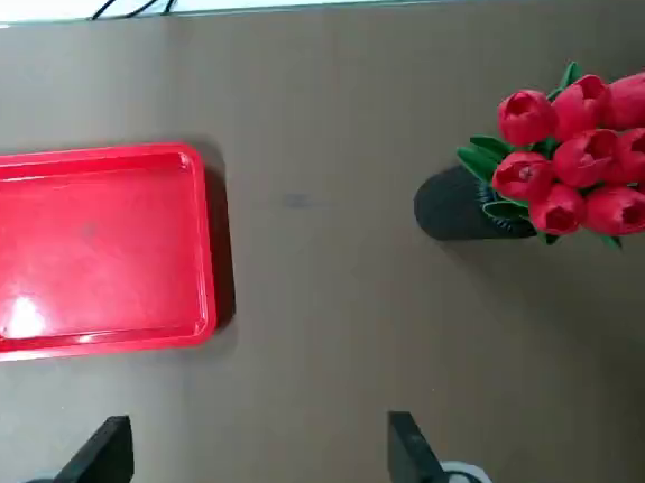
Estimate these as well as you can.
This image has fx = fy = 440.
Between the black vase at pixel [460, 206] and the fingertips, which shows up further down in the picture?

In the picture, the fingertips appear further down.

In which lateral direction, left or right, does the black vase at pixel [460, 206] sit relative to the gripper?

For the black vase at pixel [460, 206], it's right.

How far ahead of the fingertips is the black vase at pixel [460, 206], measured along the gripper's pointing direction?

12.3 in or so.

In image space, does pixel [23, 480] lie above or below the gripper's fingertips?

Pixel [23, 480] appears below the gripper's fingertips in the camera image.

